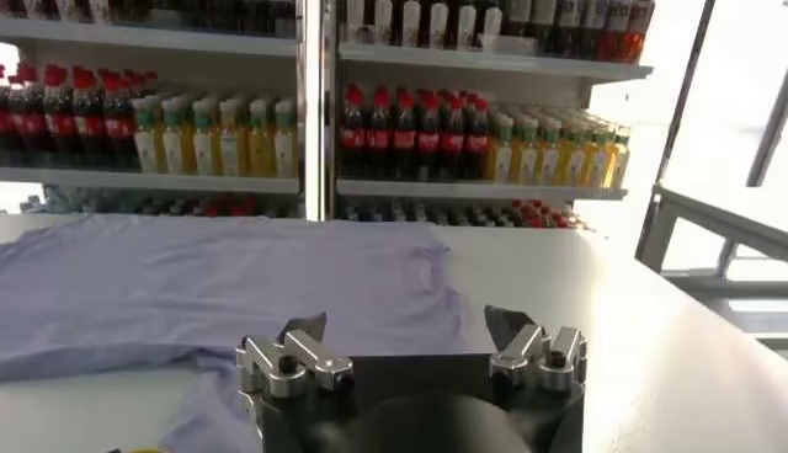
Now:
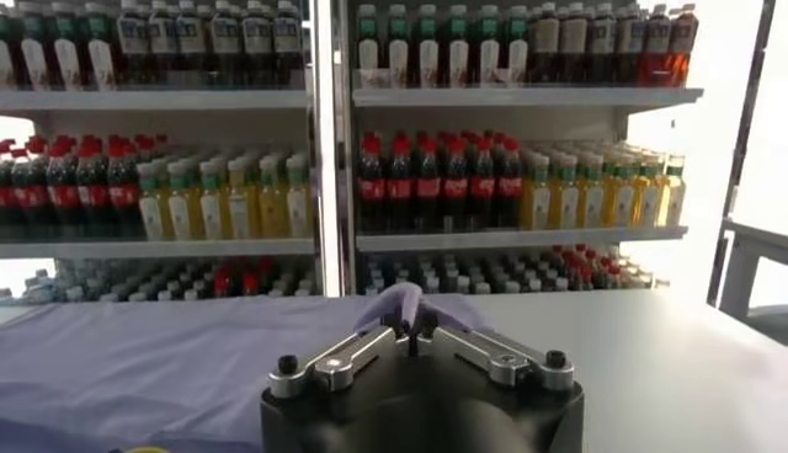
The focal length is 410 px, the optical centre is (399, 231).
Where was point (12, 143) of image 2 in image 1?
[3, 69]
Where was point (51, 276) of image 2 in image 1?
[42, 202]
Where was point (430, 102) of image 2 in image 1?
[410, 60]
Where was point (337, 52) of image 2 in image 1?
[326, 5]
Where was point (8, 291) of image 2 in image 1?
[5, 211]
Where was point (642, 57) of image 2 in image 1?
[603, 33]
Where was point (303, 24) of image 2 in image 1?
out of view
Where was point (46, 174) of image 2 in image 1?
[42, 102]
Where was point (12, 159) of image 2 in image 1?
[9, 85]
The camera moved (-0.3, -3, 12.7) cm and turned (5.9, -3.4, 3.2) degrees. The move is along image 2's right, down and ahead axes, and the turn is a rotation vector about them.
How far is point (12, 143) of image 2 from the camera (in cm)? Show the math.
Same point in image 1: (3, 69)
Lens distortion: small
Without the rotation = (3, 69) rotated by (-5.9, 3.4, -3.2) degrees = (52, 143)
Parallax in x = 52 - 12 = 40 px
Pixels from centre = 52 - 399 = -347 px
Depth = (focal length * move right - pixels from centre * move ahead) / parallax = (410 * (-0.3) - (-347) * 12.7) / 40 = (-123 - (-4406.9)) / 40 = 4283.9 / 40 = 107.1 cm
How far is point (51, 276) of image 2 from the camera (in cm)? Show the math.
Same point in image 1: (42, 202)
Lens distortion: small
Without the rotation = (42, 202) rotated by (-5.9, 3.4, -3.2) degrees = (83, 263)
Parallax in x = 83 - 51 = 32 px
Pixels from centre = 83 - 399 = -316 px
Depth = (focal length * move right - pixels from centre * move ahead) / parallax = (410 * (-0.3) - (-316) * 12.7) / 32 = (-123 - (-4013.2)) / 32 = 3890.2 / 32 = 121.6 cm
